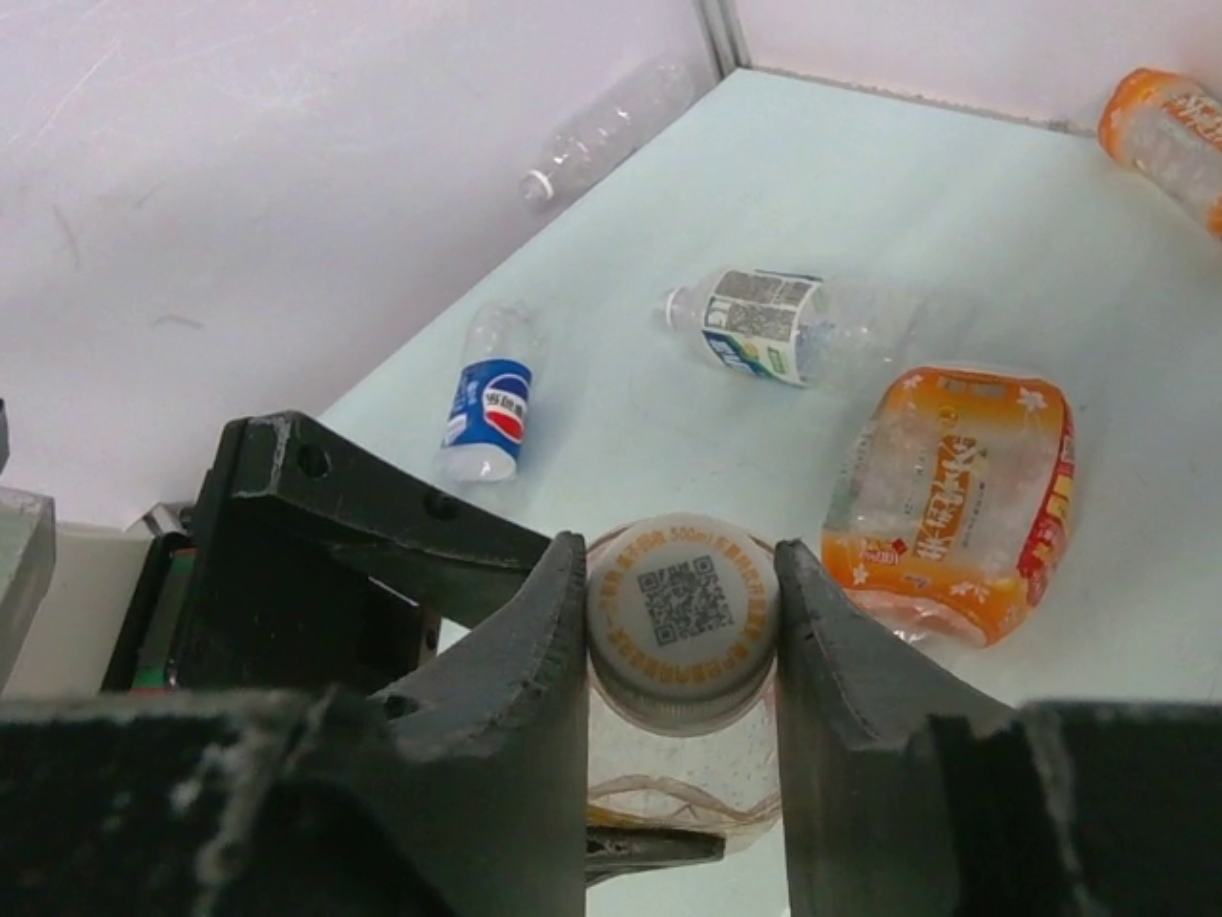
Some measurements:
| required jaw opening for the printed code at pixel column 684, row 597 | 0.011 m |
